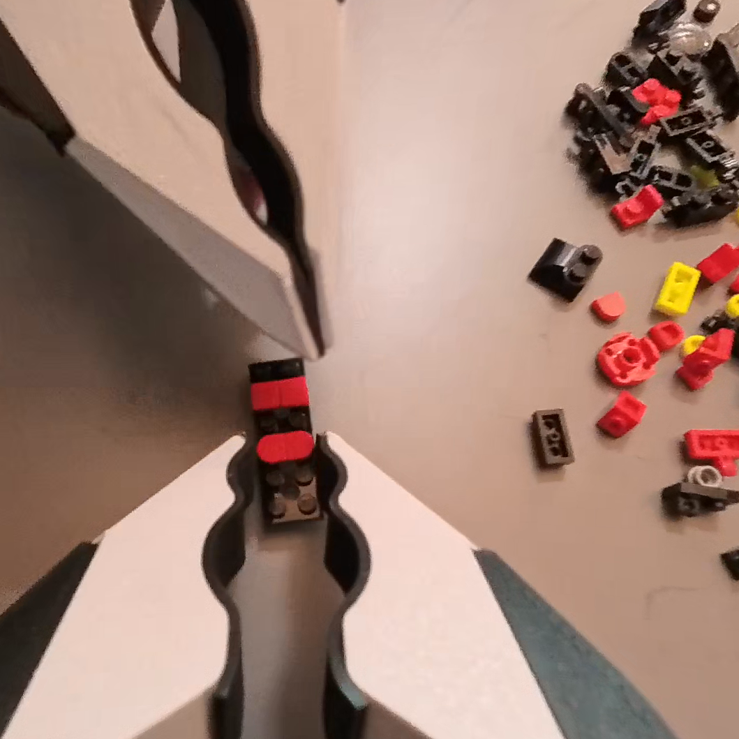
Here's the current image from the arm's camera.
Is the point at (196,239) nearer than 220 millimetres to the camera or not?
yes
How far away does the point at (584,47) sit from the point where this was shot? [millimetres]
244 millimetres
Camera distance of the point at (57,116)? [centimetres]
9.7 centimetres
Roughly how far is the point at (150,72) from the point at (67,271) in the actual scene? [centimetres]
9.3 centimetres
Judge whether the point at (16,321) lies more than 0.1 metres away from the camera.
yes
